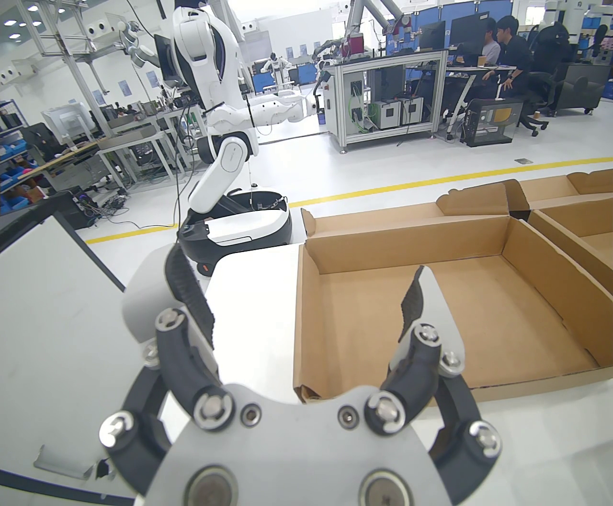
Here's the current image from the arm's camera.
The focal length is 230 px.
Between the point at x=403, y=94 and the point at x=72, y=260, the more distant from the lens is the point at x=403, y=94.
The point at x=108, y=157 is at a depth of 3.18 m.
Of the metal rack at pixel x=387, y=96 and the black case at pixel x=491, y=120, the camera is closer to the black case.
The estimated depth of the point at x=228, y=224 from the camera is 1.37 m.
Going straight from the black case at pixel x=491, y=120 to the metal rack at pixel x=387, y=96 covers 1.22 m.
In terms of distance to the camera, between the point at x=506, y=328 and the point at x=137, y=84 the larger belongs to the point at x=137, y=84.
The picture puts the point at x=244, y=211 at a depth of 1.53 m.
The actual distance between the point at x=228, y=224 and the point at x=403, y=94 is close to 3.00 m.
